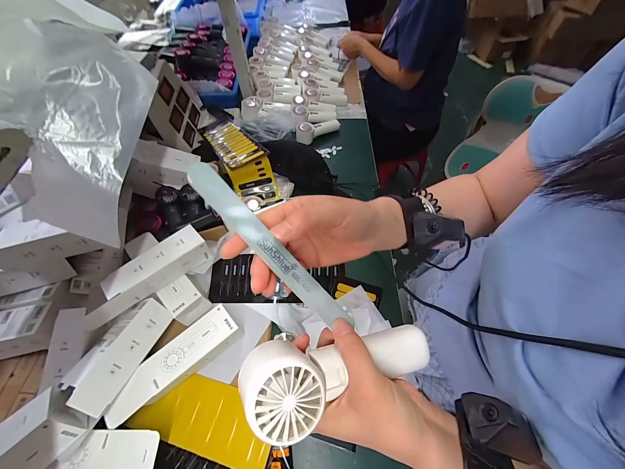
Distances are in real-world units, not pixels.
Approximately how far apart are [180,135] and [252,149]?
0.727 ft

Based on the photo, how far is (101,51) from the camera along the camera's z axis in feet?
0.725

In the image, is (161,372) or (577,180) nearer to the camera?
(577,180)

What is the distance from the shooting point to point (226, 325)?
0.513m

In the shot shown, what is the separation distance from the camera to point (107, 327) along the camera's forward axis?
51.4 centimetres

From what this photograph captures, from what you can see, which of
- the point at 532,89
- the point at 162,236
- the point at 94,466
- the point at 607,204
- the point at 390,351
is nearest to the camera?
the point at 607,204

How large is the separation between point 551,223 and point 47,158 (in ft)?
1.252

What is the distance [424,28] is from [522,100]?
462 mm

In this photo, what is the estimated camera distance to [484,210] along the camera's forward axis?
1.066 feet

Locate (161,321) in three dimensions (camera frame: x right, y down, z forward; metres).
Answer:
(-0.292, 0.169, 0.527)

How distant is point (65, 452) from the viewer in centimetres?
39.7

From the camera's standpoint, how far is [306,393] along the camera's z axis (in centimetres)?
18.5

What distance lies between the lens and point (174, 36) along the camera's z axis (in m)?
1.168

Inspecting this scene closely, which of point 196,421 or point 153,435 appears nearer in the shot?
point 153,435

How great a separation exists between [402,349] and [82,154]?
0.292m

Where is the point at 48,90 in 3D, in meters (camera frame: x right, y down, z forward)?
(-0.191, -0.104, 0.197)

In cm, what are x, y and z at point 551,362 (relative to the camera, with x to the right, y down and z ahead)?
(17.7, 9.5, 20.1)

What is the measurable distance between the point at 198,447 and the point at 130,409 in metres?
0.129

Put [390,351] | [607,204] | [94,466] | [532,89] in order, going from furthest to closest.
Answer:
[532,89], [94,466], [390,351], [607,204]

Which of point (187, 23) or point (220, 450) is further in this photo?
point (187, 23)

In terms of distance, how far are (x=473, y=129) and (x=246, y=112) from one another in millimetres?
1122

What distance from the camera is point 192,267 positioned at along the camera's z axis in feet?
1.881

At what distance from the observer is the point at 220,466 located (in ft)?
1.462
